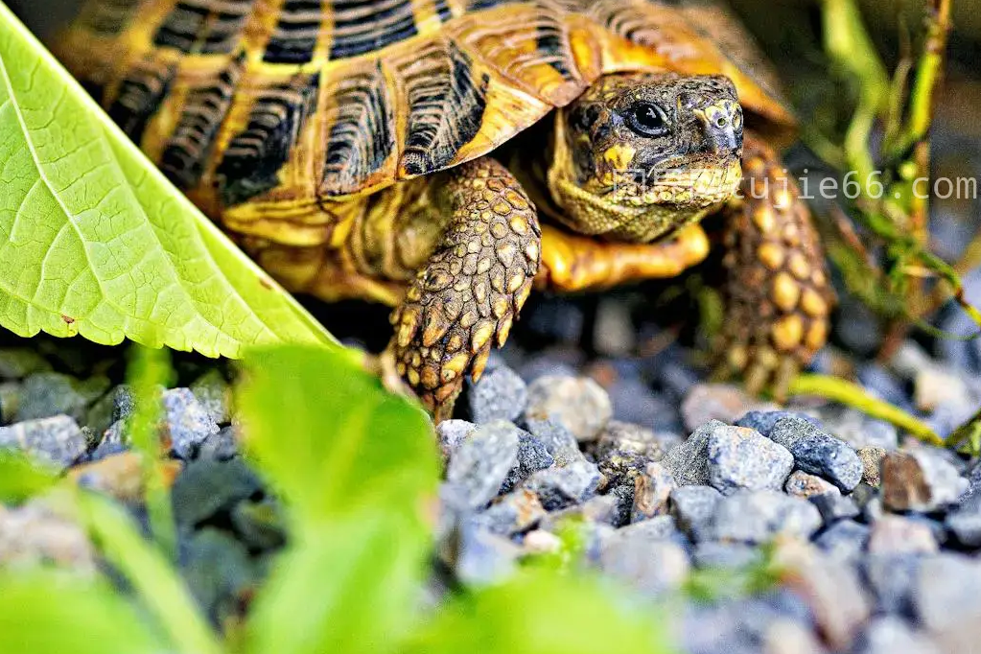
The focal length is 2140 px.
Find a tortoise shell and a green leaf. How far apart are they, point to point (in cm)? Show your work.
Tortoise shell: at (386, 18), depth ≈ 31.9 cm
Green leaf: at (333, 436), depth ≈ 22.3 cm
Gap across the image ≈ 5.2 cm
Depth gap = 31.9 − 22.3 = 9.6 cm
Total distance = √(gap across the image² + depth gap²) = √(5.2² + 9.6²) = 10.9 cm
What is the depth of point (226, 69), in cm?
32.4
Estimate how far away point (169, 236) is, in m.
0.28
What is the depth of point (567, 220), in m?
0.32
